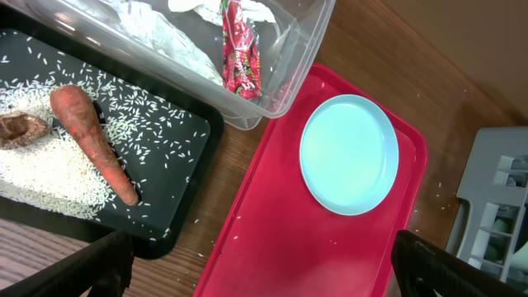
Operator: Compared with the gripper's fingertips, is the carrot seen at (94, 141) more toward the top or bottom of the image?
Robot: The carrot seen at (94, 141) is nearer the top of the image than the gripper's fingertips.
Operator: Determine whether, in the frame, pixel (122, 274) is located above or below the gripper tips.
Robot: Pixel (122, 274) appears below the gripper tips in the frame.
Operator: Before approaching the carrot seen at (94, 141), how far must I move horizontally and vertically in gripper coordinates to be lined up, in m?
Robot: Move the gripper 0.182 m to the left and 0.046 m down.
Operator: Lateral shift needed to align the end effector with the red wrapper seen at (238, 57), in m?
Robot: Looks like 0.035 m to the left.
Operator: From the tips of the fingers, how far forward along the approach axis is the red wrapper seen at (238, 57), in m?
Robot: About 0.300 m, forward only.
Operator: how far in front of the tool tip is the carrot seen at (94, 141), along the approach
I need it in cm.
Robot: The carrot seen at (94, 141) is 18.9 cm ahead.
